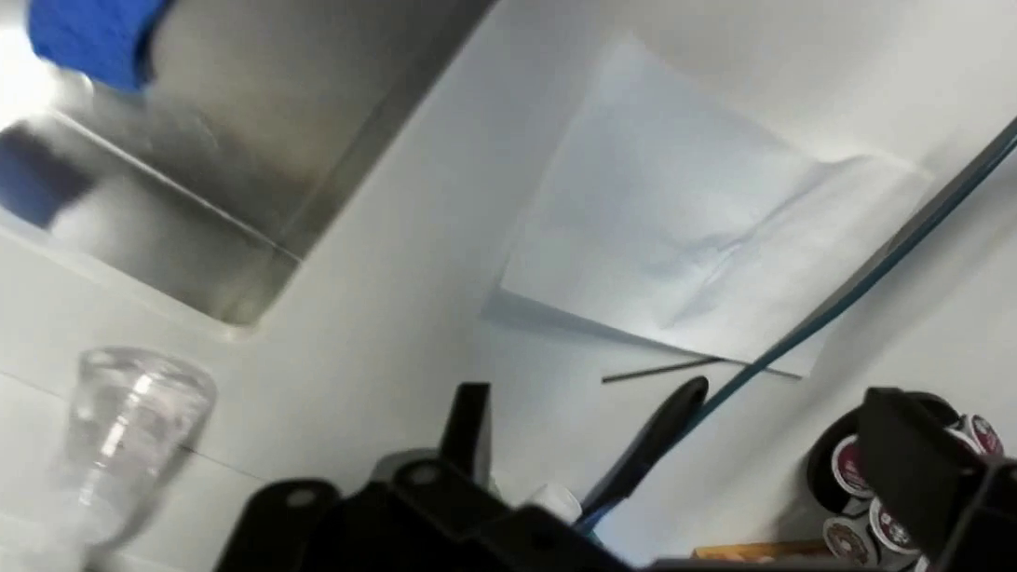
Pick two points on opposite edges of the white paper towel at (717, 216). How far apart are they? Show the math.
Real size ≈ 16.5 cm
Edges: (660, 341), (759, 126)
Apparent size = √((759 - 660)² + (341 - 126)²) = 237 px
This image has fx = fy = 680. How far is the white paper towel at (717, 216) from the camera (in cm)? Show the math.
Depth = focal length · real size / apparent size = 680 · 16.5 / 237 = 47.3 cm
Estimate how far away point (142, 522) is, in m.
0.54
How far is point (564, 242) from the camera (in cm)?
46.5
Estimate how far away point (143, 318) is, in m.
0.45
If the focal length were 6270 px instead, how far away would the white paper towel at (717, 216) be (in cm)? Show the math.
Depth = focal length · real size / apparent size = 6270 · 16.5 / 237 = 436.5 cm
